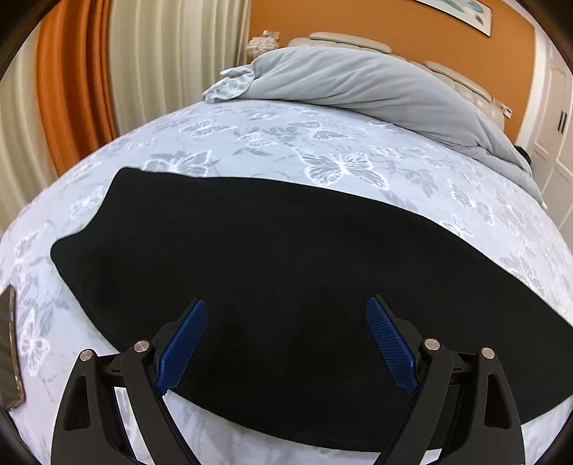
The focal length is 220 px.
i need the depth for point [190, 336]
Depth: 8.8 cm.
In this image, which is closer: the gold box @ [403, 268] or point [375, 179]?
This image doesn't seem to have a gold box in it.
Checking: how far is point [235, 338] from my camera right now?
13.1 cm, roughly.
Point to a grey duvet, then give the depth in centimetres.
[376, 86], 57.5 cm
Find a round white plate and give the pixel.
I can't spot any round white plate.
